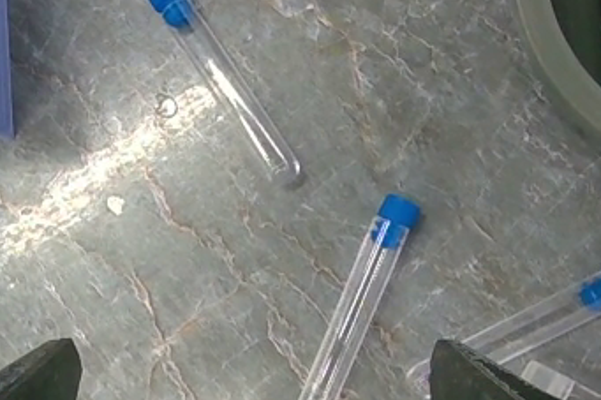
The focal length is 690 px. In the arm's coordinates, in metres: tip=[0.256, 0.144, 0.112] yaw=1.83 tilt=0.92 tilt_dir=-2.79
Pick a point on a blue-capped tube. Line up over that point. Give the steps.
Blue-capped tube: at (379, 251)
Where the gripper would land: (289, 335)
Error right in the image: about 0.033 m
Error up in the image: about 0.030 m
Image right, in the arm's axes = (cos(yaw), sin(yaw)) = (cos(1.83), sin(1.83)) = (-0.256, 0.967)
Image up, in the arm's axes = (-sin(yaw), cos(yaw)) = (-0.967, -0.256)
Move = error right * image right + error up * image up = 0.033 * (-0.256, 0.967) + 0.030 * (-0.967, -0.256) = (-0.037, 0.024) m
Goal = tip + move = (0.256, 0.144) + (-0.037, 0.024) = (0.219, 0.168) m
Length of the move = sqrt((-0.037)^2 + 0.024^2) = 0.044 m
Lined up before the move (within 0.02 m)? 0.044 >= 0.02, so no
